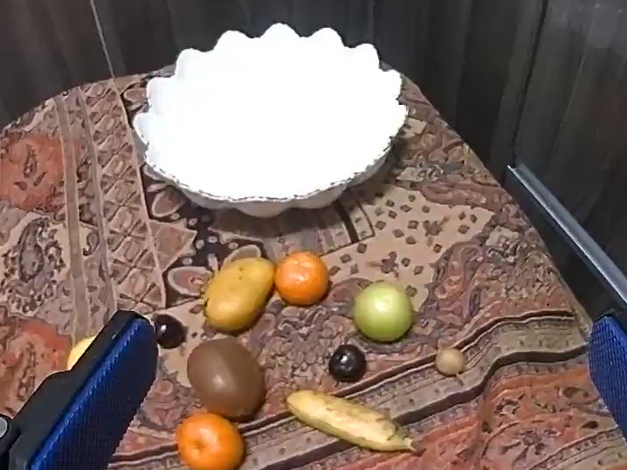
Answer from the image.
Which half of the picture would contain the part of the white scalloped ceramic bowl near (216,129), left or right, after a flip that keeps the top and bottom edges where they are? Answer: right
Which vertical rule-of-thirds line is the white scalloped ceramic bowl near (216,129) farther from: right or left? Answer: right
